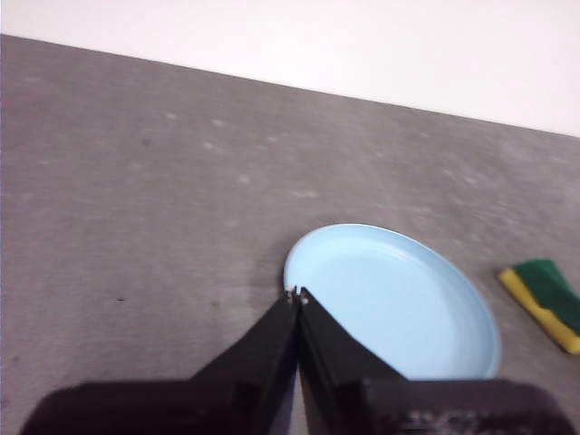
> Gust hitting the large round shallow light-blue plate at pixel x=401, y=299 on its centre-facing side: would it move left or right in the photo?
right
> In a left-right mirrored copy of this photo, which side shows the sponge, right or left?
left
